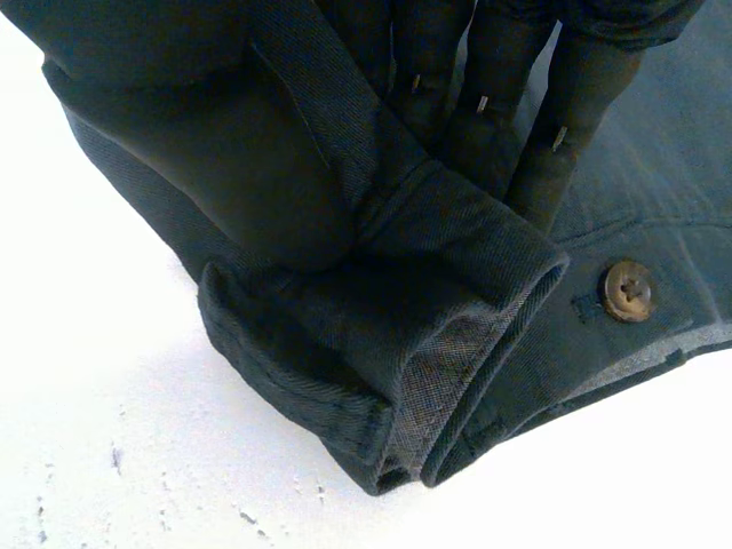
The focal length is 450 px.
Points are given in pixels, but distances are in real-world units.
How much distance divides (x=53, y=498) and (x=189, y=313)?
0.140 ft

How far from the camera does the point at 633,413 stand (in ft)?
0.421

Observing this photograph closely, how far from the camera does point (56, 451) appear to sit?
88 millimetres

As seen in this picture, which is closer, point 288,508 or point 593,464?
point 288,508

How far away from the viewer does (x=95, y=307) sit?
3.73 inches

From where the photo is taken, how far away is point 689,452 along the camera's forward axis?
13.1 centimetres

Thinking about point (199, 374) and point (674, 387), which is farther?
point (674, 387)

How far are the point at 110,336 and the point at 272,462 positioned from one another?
0.142 ft

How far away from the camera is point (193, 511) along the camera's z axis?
0.090m

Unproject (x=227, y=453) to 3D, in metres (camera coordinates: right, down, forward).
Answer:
(-0.028, 0.038, 0.093)

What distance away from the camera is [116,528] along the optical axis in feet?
0.285

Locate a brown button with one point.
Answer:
(628,289)

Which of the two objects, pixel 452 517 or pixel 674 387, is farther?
pixel 674 387

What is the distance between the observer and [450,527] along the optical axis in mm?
101

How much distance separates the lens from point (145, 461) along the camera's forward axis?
9.0 centimetres

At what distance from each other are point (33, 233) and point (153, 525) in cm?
6.6

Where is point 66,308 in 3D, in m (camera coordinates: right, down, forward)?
(-0.062, 0.008, 0.094)
